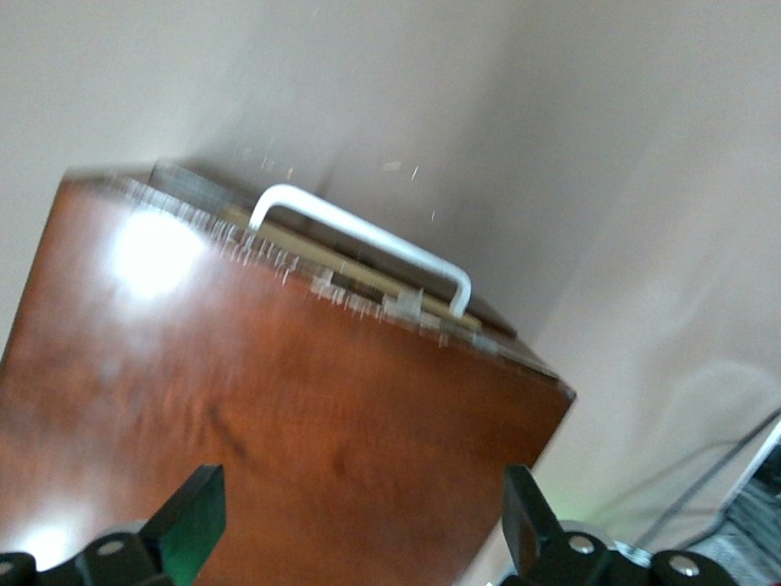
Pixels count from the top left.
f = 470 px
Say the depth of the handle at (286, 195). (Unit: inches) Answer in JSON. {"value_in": 12.5}
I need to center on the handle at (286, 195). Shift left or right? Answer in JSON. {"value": "left"}
